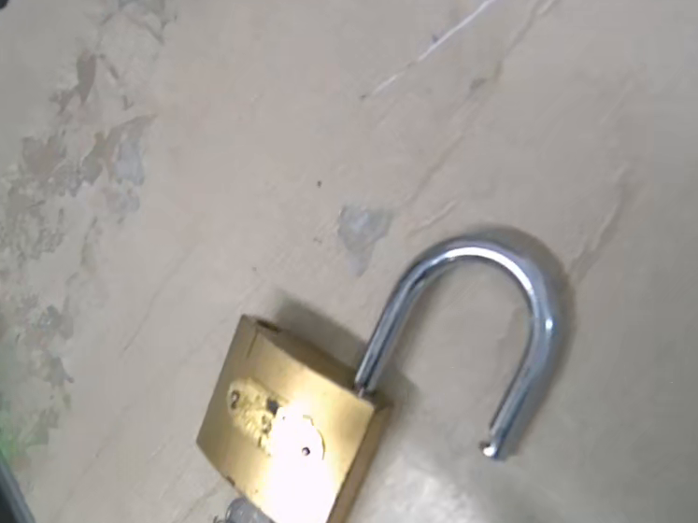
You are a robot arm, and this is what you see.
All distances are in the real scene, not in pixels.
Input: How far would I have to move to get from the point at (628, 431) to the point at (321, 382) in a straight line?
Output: Approx. 6.6 centimeters.
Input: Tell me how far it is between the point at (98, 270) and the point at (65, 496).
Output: Approx. 8.7 centimeters.
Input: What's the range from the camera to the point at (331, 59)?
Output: Approx. 18.3 centimeters.
